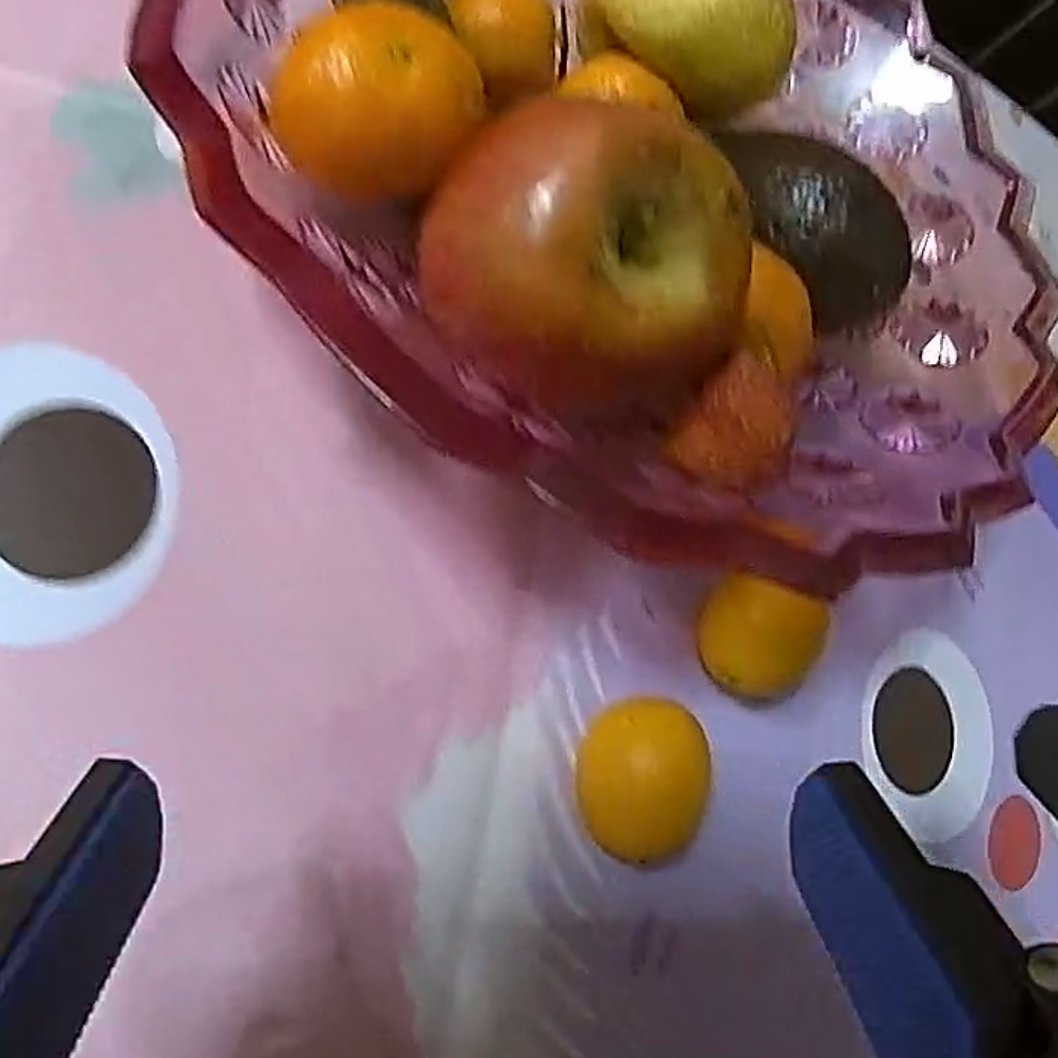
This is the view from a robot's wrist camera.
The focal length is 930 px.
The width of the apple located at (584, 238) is 6.3 centimeters.
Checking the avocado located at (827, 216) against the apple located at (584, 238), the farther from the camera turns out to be the avocado.
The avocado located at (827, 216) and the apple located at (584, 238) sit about 10.3 centimeters from each other.
